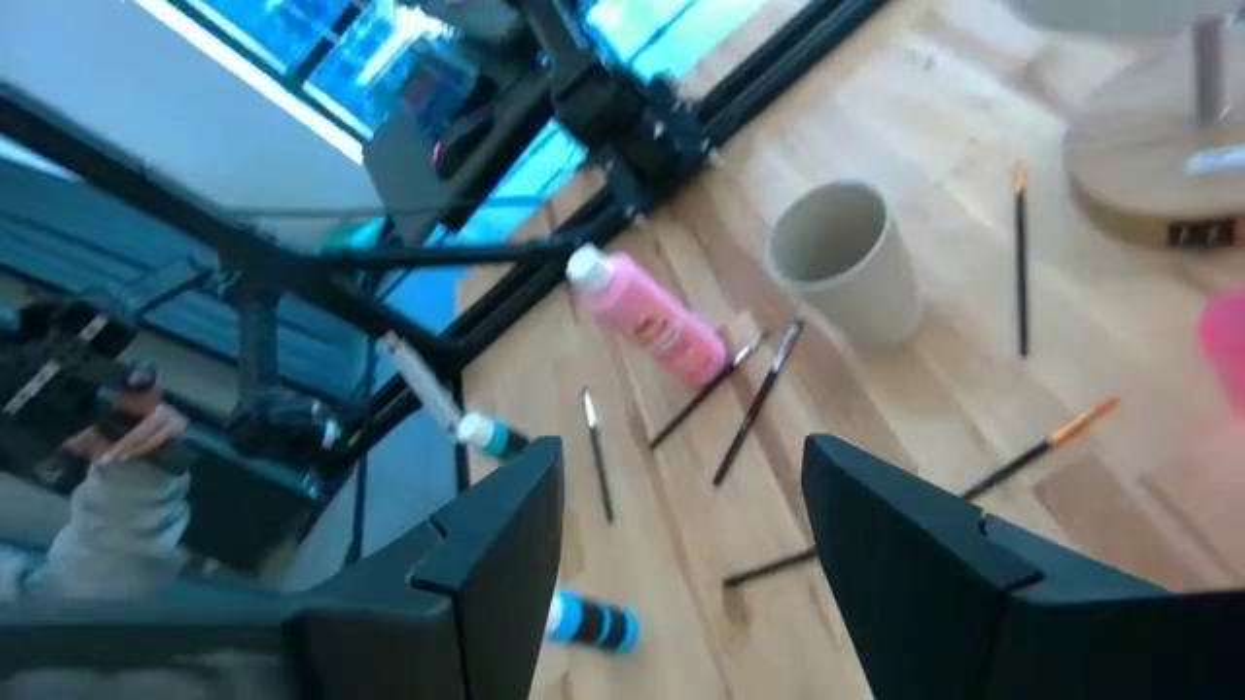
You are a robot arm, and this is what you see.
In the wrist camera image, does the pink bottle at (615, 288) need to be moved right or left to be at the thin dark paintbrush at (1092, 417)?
right
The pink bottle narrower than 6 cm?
yes
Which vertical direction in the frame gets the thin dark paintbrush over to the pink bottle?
up
